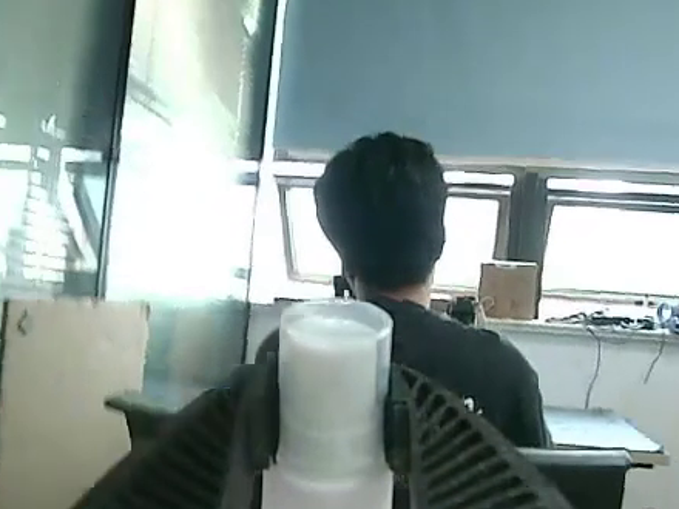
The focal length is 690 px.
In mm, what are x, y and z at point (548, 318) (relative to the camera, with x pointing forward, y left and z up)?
(2245, -684, -210)

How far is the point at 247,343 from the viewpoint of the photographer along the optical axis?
94.29 inches

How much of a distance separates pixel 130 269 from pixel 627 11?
168.4 cm

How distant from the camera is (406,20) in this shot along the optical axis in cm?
231.7

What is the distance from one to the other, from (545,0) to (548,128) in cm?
41.0

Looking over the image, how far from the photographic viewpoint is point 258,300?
2.44 metres

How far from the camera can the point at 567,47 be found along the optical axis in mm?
2199

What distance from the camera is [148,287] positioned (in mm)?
1694

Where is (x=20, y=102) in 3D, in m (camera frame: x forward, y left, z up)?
(1.237, 0.550, 0.263)

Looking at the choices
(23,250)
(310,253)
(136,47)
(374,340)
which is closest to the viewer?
(374,340)

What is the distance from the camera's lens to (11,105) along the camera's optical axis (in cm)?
121.5

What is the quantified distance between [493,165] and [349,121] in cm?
50.2

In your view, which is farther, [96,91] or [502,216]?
[502,216]

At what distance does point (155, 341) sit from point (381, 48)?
1.23 m

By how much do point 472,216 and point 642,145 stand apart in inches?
22.89

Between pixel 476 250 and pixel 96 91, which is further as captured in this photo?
pixel 476 250

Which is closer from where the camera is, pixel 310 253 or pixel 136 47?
pixel 136 47

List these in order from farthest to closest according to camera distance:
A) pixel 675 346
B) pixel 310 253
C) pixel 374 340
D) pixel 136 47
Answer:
pixel 310 253 → pixel 675 346 → pixel 136 47 → pixel 374 340

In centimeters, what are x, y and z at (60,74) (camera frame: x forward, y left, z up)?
(134.0, 52.2, 33.7)

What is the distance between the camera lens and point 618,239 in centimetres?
229.1

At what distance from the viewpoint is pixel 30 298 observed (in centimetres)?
128.8

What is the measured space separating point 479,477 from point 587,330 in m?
2.18

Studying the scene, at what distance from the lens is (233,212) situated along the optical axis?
7.158 ft
